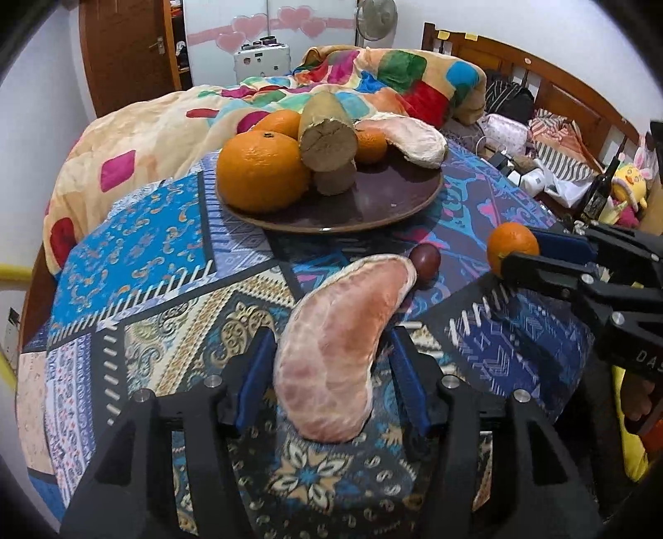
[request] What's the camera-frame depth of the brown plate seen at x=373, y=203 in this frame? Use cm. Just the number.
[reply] 18.4
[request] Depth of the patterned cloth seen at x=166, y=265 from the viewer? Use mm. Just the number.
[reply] 159
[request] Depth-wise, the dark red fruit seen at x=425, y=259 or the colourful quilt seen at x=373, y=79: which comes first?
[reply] dark red fruit
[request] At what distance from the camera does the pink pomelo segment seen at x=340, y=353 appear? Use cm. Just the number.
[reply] 10.3
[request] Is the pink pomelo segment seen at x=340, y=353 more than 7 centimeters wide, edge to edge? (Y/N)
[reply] N
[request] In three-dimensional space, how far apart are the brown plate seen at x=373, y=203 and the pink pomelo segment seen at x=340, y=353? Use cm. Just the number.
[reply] 12.0
